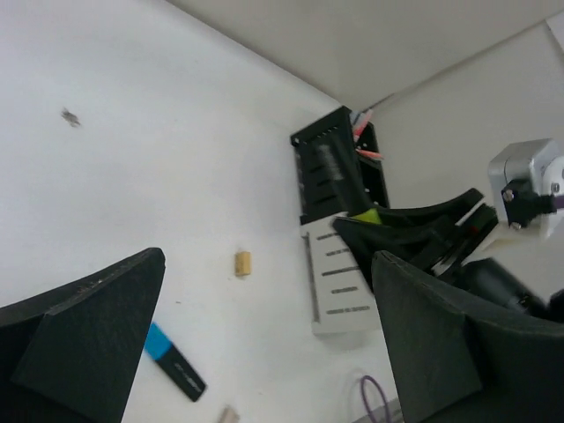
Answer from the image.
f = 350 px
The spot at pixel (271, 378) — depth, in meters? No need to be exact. about 0.49 meters
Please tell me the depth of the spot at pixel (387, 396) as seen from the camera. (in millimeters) about 673 millimeters
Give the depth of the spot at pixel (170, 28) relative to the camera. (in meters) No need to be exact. about 0.54 meters
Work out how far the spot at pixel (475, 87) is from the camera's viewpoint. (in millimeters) about 770 millimeters
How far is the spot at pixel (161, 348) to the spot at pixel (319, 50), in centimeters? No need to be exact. about 63 centimeters
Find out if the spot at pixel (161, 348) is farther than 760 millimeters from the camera no
